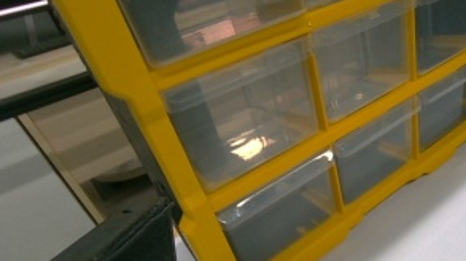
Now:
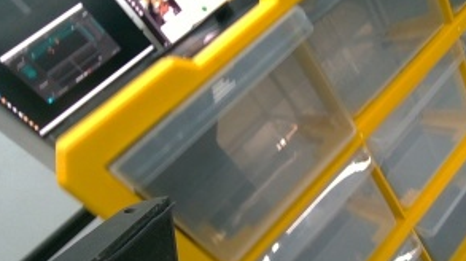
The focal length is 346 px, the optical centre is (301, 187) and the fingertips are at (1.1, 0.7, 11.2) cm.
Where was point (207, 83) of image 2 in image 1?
out of view
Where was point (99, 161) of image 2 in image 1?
out of view
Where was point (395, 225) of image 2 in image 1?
[316, 132]
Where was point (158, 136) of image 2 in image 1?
out of view
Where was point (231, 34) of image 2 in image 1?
out of view
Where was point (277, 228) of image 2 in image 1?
[212, 61]
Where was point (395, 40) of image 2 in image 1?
out of view
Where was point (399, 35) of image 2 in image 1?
out of view
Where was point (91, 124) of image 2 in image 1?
out of view
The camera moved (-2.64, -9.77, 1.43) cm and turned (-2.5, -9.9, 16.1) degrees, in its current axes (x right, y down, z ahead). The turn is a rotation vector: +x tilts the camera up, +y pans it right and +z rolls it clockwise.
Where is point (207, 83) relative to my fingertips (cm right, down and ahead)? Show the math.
In image 1: out of view, so can't triangulate
Depth by eye ≈ 15.8 cm
Right of the camera = (x - centre x) * depth / focal length = (207 - 301) * 15.8 / 346 = -4.3 cm
Down from the camera = (y - centre y) * depth / focal length = (83 - 187) * 15.8 / 346 = -4.7 cm
Offset = (right, down, depth) - fingertips = (-4.3, -4.7, 15.8) - (1.1, 0.7, 11.2) = (-5.4, -5.4, 4.6) cm
If I closed now, would that point be between the fingertips? no
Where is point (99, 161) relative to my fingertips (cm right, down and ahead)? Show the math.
In image 1: out of view, so can't triangulate
Depth by eye ≈ 14.2 cm
Right of the camera = (x - centre x) * depth / focal length = (99 - 301) * 14.2 / 346 = -8.3 cm
Down from the camera = (y - centre y) * depth / focal length = (161 - 187) * 14.2 / 346 = -1.1 cm
Offset = (right, down, depth) - fingertips = (-8.3, -1.1, 14.2) - (1.1, 0.7, 11.2) = (-9.4, -1.8, 3.0) cm
If I closed now, would that point be between the fingertips? no
